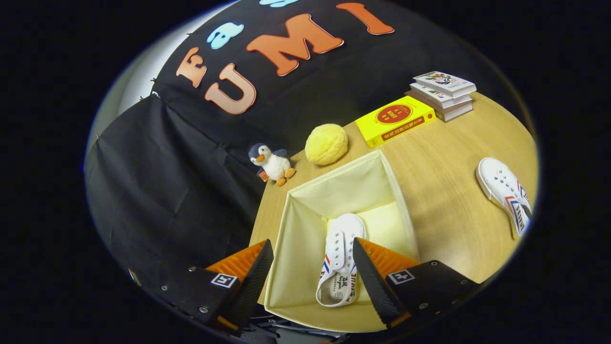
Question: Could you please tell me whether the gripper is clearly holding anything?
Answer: The gripper's jaws are apart, and it is not clearly holding anything.

Question: Going by depth from the camera, is the yellow book at (398, 119) the nearer one relative to the point at (282, 123)? True or false?
Answer: true

Question: Tell me which of the yellow bumpy ball at (327, 144) and the small penguin toy at (271, 164) is more distant from the lens. Reply in plain English.
Answer: Of the yellow bumpy ball at (327, 144) and the small penguin toy at (271, 164), the more distant from the viewpoint is the small penguin toy.

Question: Judging from the image, how far is the wooden table at (444, 191) from the small penguin toy at (271, 164)? Reply in plain English.
Answer: The wooden table at (444, 191) and the small penguin toy at (271, 164) are 0.625 metres apart.

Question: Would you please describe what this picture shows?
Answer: A wide-angle view from a gripper shows a wooden table with various items on it, in front of black fabric decorated with colourful letters.

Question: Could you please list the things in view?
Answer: Shoes, cream bin, penguin toy, yellow ball, yellow box, stacked books or boxes, letters, table, gripper jaws

Question: How far is the open storage box at (305, 210) from me, looking through this camera? Reply in plain English.
Answer: The open storage box at (305, 210) has a depth from the camera of 0.330 metres.

